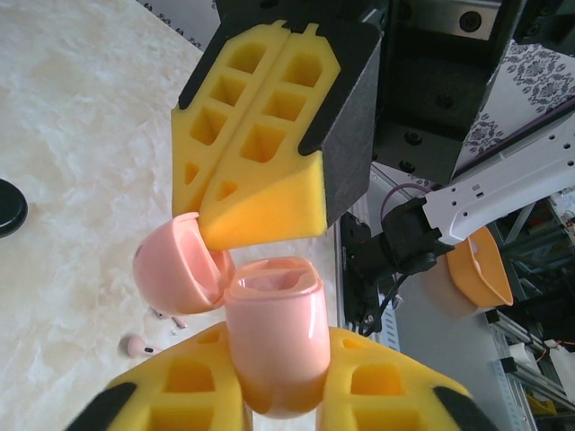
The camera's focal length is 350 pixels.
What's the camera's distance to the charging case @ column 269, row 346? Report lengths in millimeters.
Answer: 63mm.
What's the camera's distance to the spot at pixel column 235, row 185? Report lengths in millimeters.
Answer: 92mm.
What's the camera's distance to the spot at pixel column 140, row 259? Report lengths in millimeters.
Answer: 88mm.
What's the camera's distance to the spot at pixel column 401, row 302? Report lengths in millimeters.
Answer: 593mm.
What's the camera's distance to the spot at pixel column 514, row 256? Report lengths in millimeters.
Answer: 3406mm.
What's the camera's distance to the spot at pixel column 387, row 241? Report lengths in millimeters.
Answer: 497mm.
